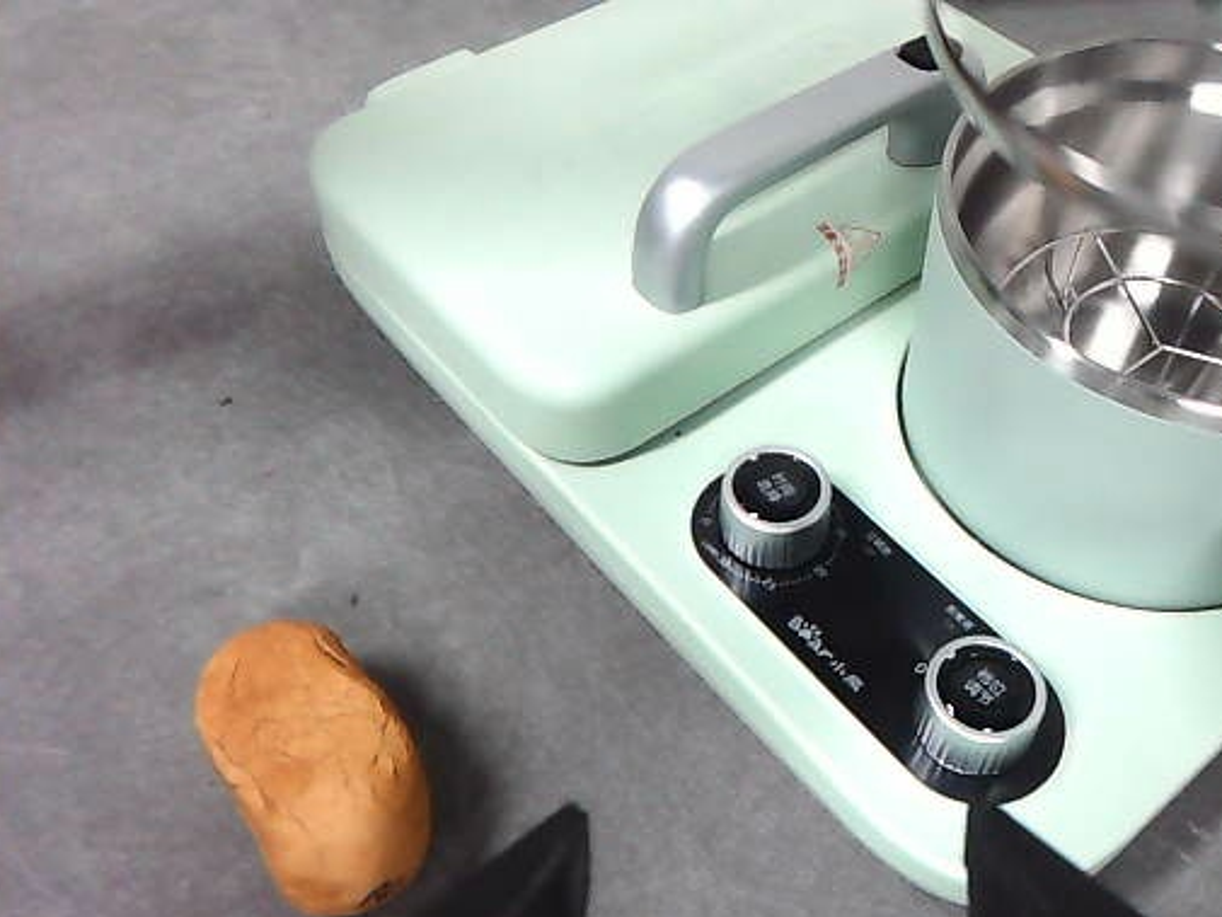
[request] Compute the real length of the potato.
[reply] Roughly 89 mm.
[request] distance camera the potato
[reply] Roughly 305 mm.
